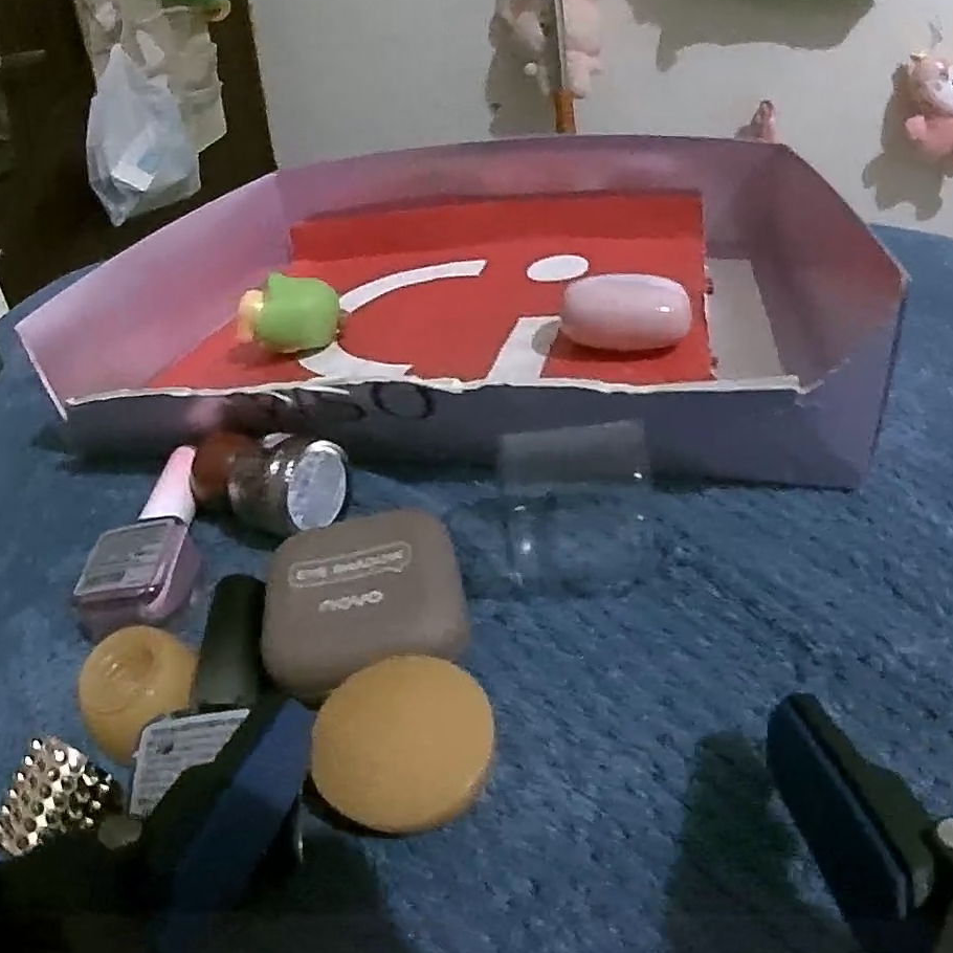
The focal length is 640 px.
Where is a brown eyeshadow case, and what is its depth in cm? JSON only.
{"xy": [367, 602], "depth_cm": 14.0}
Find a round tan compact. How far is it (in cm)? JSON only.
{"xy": [403, 744], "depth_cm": 11.0}
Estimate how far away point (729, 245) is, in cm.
33.0
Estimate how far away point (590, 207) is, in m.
0.327
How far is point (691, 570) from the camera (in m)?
0.161
